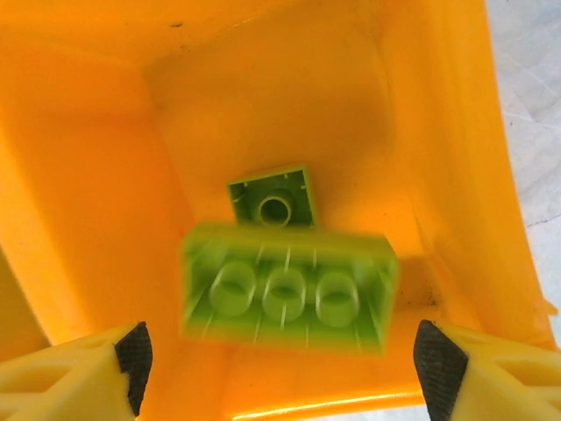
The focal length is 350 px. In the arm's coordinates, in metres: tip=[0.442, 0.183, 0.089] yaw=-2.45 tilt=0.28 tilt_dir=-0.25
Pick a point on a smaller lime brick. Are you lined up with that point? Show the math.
Smaller lime brick: at (273, 202)
Spot straight below the gripper: (291, 305)
Offset right in the picture ~ -0.012 m
Offset up in the picture ~ 0.026 m
Picture right, in the arm's axes = (cos(yaw), sin(yaw)) = (cos(-2.45), sin(-2.45)) = (-0.770, -0.638)
Picture up, in the arm's axes = (-sin(yaw), cos(yaw)) = (0.638, -0.770)
Move = offset right * picture right + offset up * picture up = -0.012 * (-0.770, -0.638) + 0.026 * (0.638, -0.770) = (0.026, -0.012) m
New position = tip + move = (0.442, 0.183) + (0.026, -0.012) = (0.468, 0.171) m
Distance to move = sqrt(0.026**2 + (-0.012)**2) = 0.029 m
Lined up (within 0.02 m)? 0.029 >= 0.02, so no
